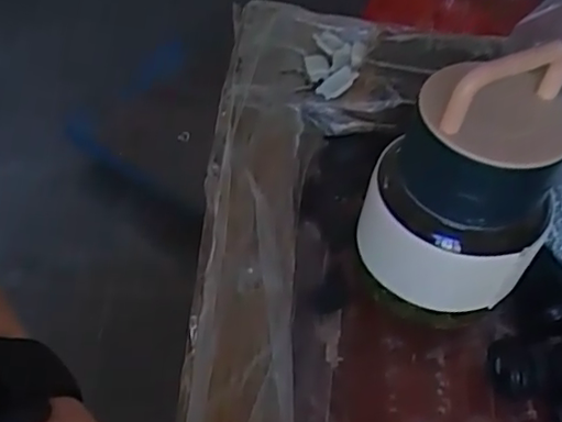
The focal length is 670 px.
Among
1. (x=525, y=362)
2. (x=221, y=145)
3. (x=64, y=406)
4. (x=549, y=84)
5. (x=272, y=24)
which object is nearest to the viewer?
(x=64, y=406)

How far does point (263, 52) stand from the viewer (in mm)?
429

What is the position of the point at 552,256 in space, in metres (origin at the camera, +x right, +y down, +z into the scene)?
(0.130, 0.022, 0.334)

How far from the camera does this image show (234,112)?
0.390 m

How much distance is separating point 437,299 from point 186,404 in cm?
12.0

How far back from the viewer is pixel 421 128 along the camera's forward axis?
27.4cm

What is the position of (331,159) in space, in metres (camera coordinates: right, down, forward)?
(0.029, -0.029, 0.398)

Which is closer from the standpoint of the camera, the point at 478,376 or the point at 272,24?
the point at 478,376

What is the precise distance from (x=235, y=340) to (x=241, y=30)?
0.234 metres

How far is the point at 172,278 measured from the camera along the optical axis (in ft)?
3.730

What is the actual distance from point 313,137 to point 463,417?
0.576 feet

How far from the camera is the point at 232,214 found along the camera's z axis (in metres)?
0.342

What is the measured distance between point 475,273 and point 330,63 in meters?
0.181

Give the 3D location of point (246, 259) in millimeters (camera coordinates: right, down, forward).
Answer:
(-17, 24, 328)

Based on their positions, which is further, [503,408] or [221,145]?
[221,145]

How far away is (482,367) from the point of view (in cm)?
32.4

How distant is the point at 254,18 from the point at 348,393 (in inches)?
10.21

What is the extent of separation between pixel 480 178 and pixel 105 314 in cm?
91.8

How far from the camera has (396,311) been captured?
0.331 meters

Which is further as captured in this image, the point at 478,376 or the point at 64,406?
the point at 478,376

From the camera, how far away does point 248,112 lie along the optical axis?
1.293 feet

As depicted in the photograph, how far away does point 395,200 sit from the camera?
31.1 cm

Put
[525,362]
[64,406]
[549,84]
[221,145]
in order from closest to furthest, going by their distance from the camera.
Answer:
[64,406]
[549,84]
[525,362]
[221,145]
